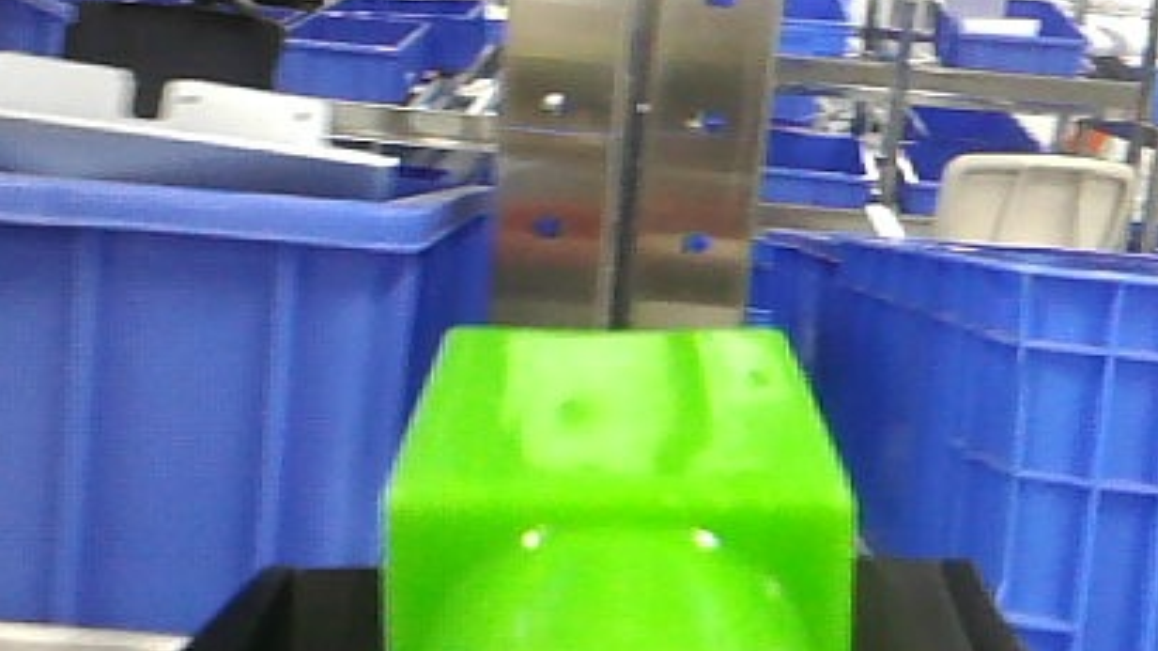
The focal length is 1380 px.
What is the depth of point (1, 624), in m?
0.433
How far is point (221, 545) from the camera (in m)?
0.445
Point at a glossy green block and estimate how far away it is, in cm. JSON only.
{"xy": [618, 573], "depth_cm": 8.3}
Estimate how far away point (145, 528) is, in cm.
44.3
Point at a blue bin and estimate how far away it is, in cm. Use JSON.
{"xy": [23, 398], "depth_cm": 43.5}
